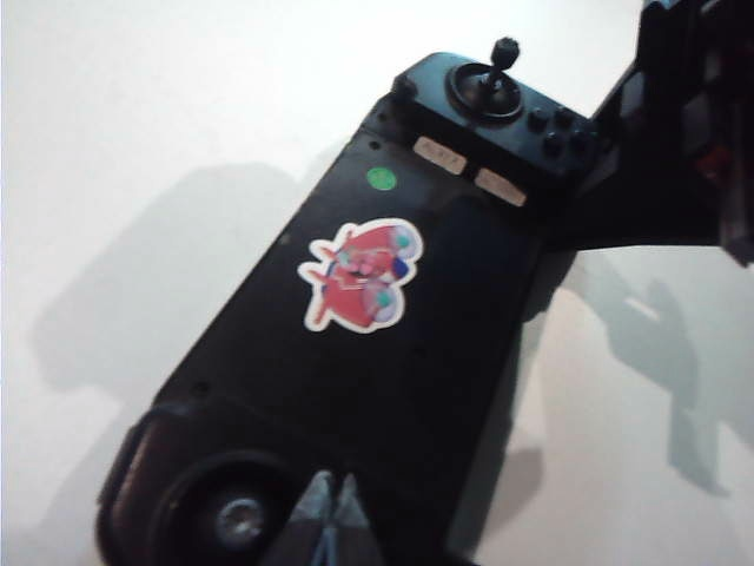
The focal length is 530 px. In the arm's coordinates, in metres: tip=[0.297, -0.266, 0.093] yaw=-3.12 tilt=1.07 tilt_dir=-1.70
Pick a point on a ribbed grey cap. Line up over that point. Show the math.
Ribbed grey cap: at (504, 52)
Spot straight below the gripper: (289, 537)
Gap right in the image ~ 0.050 m
Gap up in the image ~ 0.149 m
Image right, in the arm's axes = (cos(yaw), sin(yaw)) = (cos(-3.12), sin(-3.12)) = (-1.000, -0.022)
Image up, in the arm's axes = (-sin(yaw), cos(yaw)) = (0.022, -1.000)
Move = gap right * image right + gap up * image up = 0.050 * (-1.000, -0.022) + 0.149 * (0.022, -1.000) = (-0.047, -0.150) m
Goal = tip + move = (0.297, -0.266) + (-0.047, -0.150) = (0.250, -0.416) m
Distance to move = sqrt((-0.047)**2 + (-0.150)**2) = 0.157 m
Lined up before moving (within 0.02 m)? 0.157 >= 0.02, so no
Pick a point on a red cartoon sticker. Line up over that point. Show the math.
Red cartoon sticker: at (361, 277)
Spot straight below the gripper: (289, 537)
Gap right in the image ~ 0.010 m
Gap up in the image ~ 0.069 m
Image right, in the arm's axes = (cos(yaw), sin(yaw)) = (cos(-3.12), sin(-3.12)) = (-1.000, -0.022)
Image up, in the arm's axes = (-sin(yaw), cos(yaw)) = (0.022, -1.000)
Move = gap right * image right + gap up * image up = 0.010 * (-1.000, -0.022) + 0.069 * (0.022, -1.000) = (-0.008, -0.069) m
Goal = tip + move = (0.297, -0.266) + (-0.008, -0.069) = (0.289, -0.335) m
Distance to move = sqrt((-0.008)**2 + (-0.069)**2) = 0.069 m
Lined up before moving (within 0.02 m)? 0.069 >= 0.02, so no
